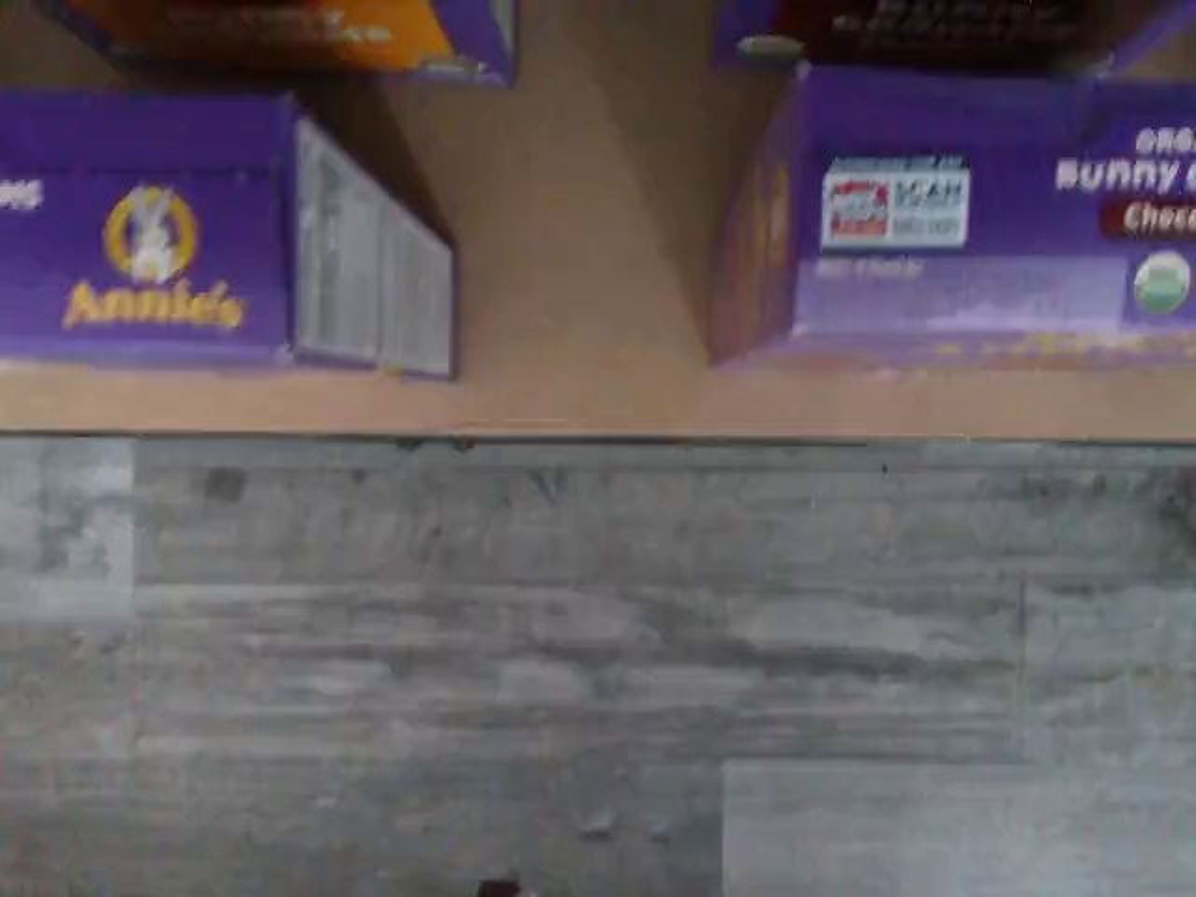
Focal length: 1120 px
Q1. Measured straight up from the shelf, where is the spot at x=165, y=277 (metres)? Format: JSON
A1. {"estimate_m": 0.202}

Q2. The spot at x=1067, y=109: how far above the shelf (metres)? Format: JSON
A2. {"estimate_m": 0.205}

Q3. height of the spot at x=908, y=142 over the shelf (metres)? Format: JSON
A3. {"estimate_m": 0.204}

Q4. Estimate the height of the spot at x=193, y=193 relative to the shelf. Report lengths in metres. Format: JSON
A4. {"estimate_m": 0.202}

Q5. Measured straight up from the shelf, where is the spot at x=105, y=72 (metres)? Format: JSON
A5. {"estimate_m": 0.000}

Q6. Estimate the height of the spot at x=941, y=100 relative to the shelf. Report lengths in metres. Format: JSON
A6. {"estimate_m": 0.204}

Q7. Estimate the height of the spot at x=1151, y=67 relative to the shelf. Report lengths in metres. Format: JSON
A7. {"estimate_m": 0.000}

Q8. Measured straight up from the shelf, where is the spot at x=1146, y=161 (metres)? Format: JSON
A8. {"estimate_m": 0.207}

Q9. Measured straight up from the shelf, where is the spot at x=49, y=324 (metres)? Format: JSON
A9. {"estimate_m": 0.202}

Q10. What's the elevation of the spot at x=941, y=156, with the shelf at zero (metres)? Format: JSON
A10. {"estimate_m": 0.205}

